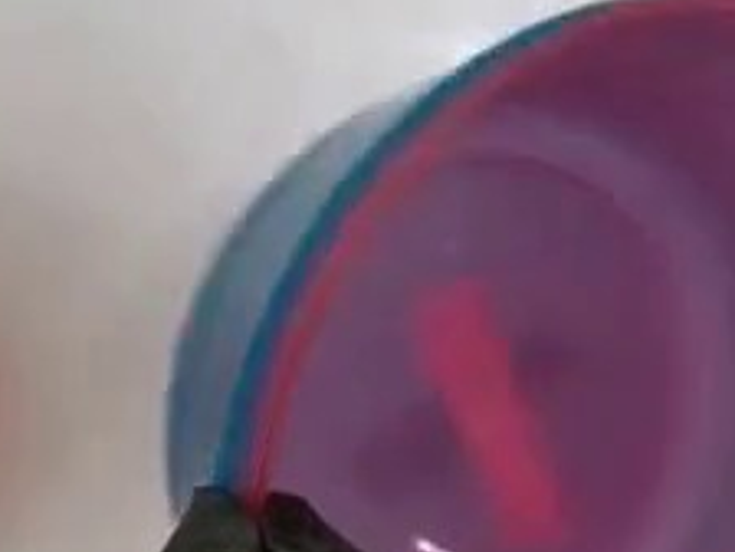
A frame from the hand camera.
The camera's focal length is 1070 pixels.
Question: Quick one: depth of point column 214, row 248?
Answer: 25.9 cm

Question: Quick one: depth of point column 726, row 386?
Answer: 17.8 cm

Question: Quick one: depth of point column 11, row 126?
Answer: 25.5 cm

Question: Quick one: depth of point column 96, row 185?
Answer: 25.7 cm

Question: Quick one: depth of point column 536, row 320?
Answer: 17.2 cm

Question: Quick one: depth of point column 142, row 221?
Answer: 25.8 cm

